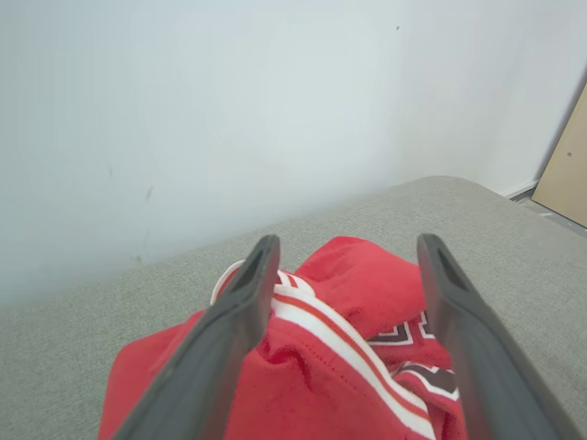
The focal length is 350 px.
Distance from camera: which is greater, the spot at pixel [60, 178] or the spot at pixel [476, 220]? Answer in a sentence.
As for the spot at pixel [60, 178] and the spot at pixel [476, 220], the farther away is the spot at pixel [476, 220].
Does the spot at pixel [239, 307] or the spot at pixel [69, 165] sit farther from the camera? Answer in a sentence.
Between the spot at pixel [239, 307] and the spot at pixel [69, 165], the one lying at greater depth is the spot at pixel [69, 165].
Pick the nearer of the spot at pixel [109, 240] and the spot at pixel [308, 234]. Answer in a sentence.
Between the spot at pixel [109, 240] and the spot at pixel [308, 234], the one that comes first in depth is the spot at pixel [308, 234].
